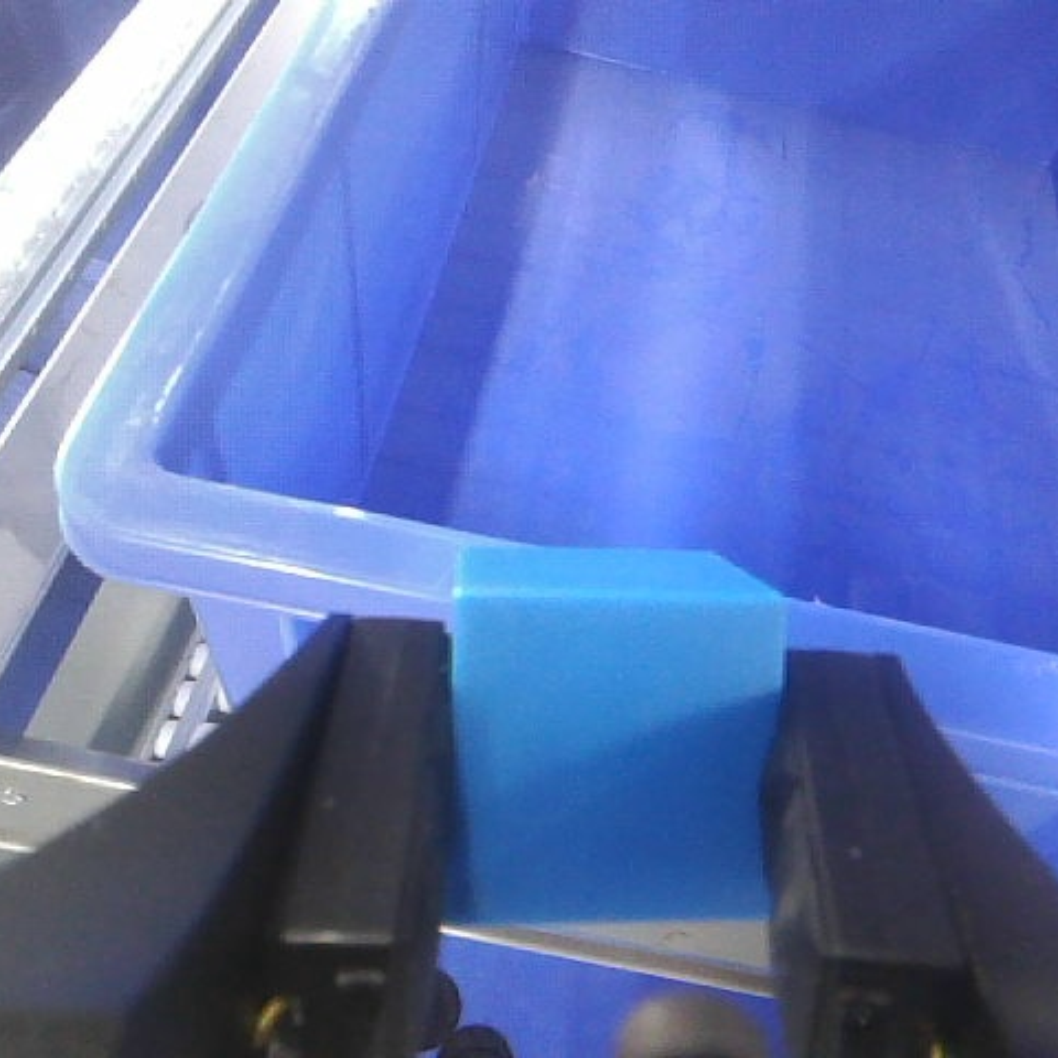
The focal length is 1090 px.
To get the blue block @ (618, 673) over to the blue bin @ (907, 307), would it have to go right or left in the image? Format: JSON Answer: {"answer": "right"}
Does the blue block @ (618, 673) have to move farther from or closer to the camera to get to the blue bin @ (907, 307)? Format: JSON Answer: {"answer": "farther"}
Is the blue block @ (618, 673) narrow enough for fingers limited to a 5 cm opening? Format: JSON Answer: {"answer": true}
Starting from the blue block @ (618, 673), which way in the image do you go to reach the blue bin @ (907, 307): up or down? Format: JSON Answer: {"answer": "up"}
